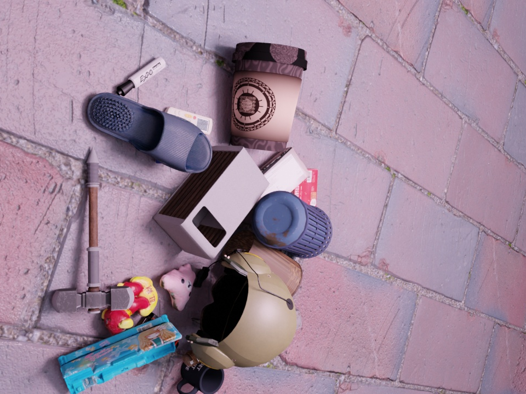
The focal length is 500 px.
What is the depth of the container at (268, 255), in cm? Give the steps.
Edges: (229, 239), (301, 280)
Physical size across the view ≈ 20.3 cm
Size in the image = √((301 - 229)² + (280 - 239)²) = 83 px
Distance = focal length × physical size / size in the image = 500 × 20.3 / 83 = 122.3 cm
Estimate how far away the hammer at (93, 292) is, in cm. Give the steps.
Edges: (94, 150), (54, 309)
Physical size across the view ≈ 32.1 cm
Size in the image = √((94 - 54)² + (309 - 150)²) = 164 px
Distance = focal length × physical size / size in the image = 500 × 32.1 / 164 = 97.9 cm
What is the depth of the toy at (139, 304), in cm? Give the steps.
Edges: (101, 317), (156, 290)
Physical size across the view ≈ 12.9 cm
Size in the image = √((156 - 101)² + (317 - 290)²) = 61 px
Distance = focal length × physical size / size in the image = 500 × 12.9 / 61 = 105.7 cm
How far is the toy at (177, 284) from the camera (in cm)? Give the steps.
Edges: (162, 275), (183, 309)
Physical size across the view ≈ 9.0 cm
Size in the image = √((183 - 162)² + (309 - 275)²) = 40 px
Distance = focal length × physical size / size in the image = 500 × 9.0 / 40 = 112.5 cm
